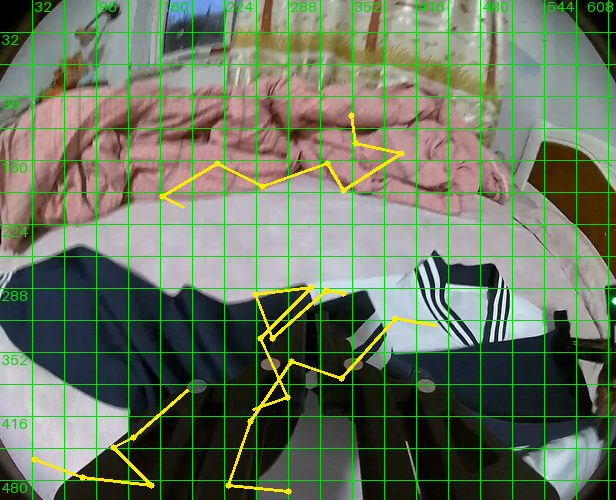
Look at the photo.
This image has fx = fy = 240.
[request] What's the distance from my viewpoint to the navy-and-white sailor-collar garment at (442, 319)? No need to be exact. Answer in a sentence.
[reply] The distance between the lens and the navy-and-white sailor-collar garment at (442, 319) is 24 centimeters.
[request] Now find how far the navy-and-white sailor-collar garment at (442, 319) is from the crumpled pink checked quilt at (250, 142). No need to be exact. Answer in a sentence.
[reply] The estimated distance from the navy-and-white sailor-collar garment at (442, 319) to the crumpled pink checked quilt at (250, 142) is 44 centimeters.
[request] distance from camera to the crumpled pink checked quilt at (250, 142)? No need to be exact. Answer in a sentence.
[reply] The crumpled pink checked quilt at (250, 142) sits 42 centimeters from the camera.
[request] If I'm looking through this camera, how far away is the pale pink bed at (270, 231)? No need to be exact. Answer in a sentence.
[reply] Judging by eye, the pale pink bed at (270, 231) is 33 centimeters from the camera.
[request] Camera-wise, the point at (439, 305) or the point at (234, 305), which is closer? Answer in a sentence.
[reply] Of the point at (439, 305) and the point at (234, 305), the shallower in depth is the point at (234, 305).
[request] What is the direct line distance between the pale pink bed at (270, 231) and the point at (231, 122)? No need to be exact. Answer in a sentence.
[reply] The actual distance between the pale pink bed at (270, 231) and the point at (231, 122) is close to 24 centimeters.
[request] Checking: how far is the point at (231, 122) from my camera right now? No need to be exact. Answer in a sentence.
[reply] The estimated depth of the point at (231, 122) from the camera is 38 centimeters.
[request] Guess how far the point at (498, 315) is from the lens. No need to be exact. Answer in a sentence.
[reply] The z-distance from the camera to the point at (498, 315) is 25 centimeters.
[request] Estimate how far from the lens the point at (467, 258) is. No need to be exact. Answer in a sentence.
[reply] The point at (467, 258) lies at roughly 34 centimeters from the camera.
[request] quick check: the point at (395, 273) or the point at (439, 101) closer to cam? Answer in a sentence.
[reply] Of the two, the point at (395, 273) and the point at (439, 101), the one nearest the camera is the point at (395, 273).
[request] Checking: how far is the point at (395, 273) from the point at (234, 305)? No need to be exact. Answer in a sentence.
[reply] The actual distance between the point at (395, 273) and the point at (234, 305) is close to 20 centimeters.
